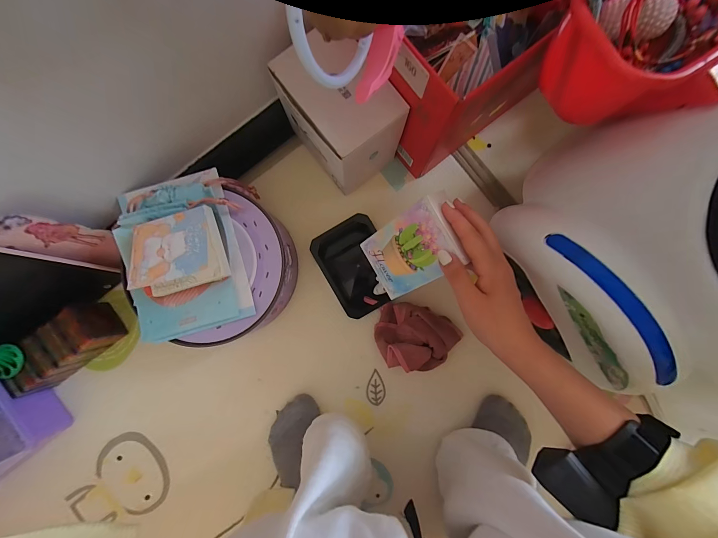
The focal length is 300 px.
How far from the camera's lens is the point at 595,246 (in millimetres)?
288

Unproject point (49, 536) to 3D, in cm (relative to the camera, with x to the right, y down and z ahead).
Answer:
(-18.6, 16.1, 18.2)

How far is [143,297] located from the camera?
370 mm

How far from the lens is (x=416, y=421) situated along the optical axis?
0.459 m

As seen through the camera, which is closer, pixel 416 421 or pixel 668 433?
pixel 668 433

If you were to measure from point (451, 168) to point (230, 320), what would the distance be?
0.391m

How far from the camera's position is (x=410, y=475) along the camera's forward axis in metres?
0.449

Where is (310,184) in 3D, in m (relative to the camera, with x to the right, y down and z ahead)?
(-0.075, -0.130, 0.468)

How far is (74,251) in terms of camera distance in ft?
1.277

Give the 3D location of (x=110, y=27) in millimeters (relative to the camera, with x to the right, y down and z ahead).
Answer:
(-214, -208, 263)

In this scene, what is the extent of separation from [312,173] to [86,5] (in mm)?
277

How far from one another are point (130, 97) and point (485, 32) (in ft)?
1.241

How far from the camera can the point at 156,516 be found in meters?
0.457

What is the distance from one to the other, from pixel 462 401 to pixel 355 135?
0.398 metres

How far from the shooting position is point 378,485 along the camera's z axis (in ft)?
1.503

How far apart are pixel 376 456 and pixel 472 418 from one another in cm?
15.5

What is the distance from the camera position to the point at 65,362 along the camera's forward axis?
411mm

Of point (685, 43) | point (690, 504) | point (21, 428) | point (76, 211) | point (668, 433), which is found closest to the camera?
point (690, 504)

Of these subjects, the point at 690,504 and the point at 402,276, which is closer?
the point at 690,504

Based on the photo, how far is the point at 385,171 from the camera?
475mm

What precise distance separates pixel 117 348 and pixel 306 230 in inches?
13.51

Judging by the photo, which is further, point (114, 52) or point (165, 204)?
point (165, 204)

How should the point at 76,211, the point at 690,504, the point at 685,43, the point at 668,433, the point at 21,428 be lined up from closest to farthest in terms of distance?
the point at 690,504 < the point at 668,433 < the point at 685,43 < the point at 76,211 < the point at 21,428
